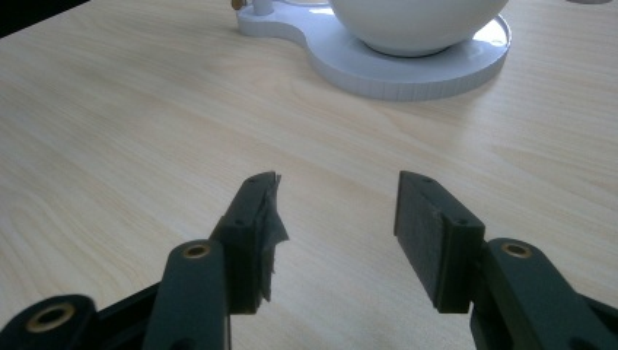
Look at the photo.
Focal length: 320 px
The depth of the bowl seen at (416,25) exceeds that of pixel (381,250) by 1.8in.
Pixel (185,180) appears at a camera distance of 7.9in.
Measured from the camera, pixel (397,32) is 8.3in away.
In this photo, of pixel (513,212) and pixel (196,134), the more distant one is pixel (196,134).
